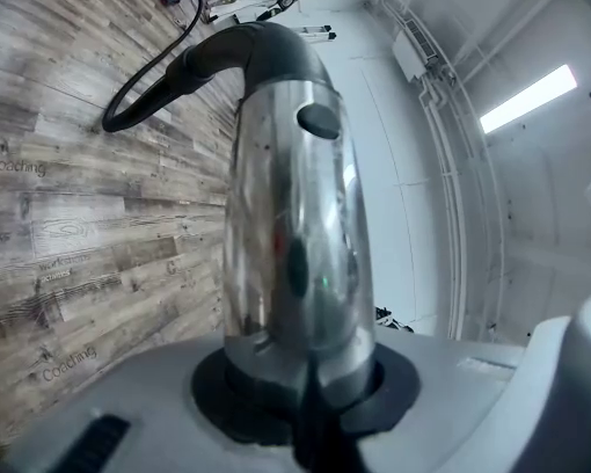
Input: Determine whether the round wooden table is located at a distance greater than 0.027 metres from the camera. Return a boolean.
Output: No round wooden table visible
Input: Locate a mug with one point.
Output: Not visible
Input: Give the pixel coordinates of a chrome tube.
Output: (297, 227)
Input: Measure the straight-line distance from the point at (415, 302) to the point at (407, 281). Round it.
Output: About 0.5 metres
